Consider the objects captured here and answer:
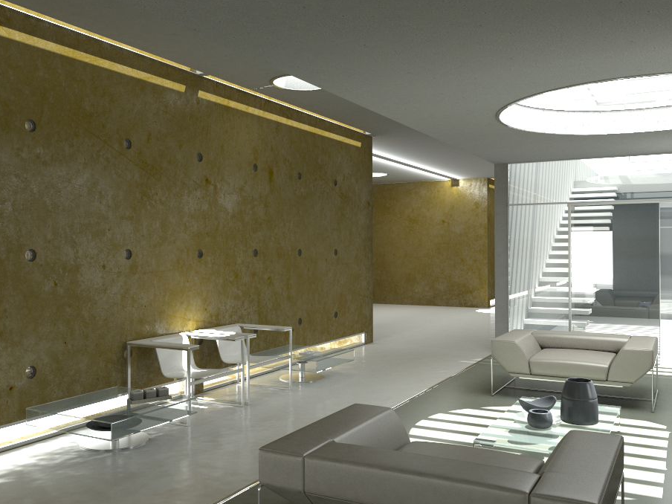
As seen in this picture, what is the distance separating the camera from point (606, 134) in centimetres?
705

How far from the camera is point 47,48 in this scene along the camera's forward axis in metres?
5.18

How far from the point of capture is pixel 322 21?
11.5 feet

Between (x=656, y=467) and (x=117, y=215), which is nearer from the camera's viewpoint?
(x=656, y=467)

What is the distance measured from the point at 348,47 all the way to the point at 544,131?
355 cm

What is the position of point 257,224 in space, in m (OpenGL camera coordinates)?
(-0.92, 0.32, -7.74)

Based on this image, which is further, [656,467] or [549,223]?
[549,223]

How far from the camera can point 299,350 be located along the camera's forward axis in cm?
777

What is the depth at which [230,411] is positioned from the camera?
607 cm

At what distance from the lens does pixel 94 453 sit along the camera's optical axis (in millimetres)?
4812

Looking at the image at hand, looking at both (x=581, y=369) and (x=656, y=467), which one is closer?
(x=656, y=467)

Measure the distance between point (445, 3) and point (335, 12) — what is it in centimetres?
55

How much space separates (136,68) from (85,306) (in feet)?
7.31

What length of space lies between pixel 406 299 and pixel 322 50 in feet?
46.2

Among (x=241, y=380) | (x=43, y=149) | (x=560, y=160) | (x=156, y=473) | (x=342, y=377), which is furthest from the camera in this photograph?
(x=560, y=160)

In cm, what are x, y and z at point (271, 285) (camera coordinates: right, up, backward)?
(-78, -41, -801)

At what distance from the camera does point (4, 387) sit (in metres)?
4.86

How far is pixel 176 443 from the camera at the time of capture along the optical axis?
507 cm

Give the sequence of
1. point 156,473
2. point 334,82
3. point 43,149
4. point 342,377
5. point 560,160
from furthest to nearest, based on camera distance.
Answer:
point 560,160 > point 342,377 > point 43,149 > point 334,82 > point 156,473

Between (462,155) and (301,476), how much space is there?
10.6m

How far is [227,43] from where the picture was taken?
152 inches

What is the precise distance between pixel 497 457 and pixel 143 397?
2.97 meters

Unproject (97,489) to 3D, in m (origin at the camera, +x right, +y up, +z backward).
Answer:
(-1.48, -1.48, -4.09)
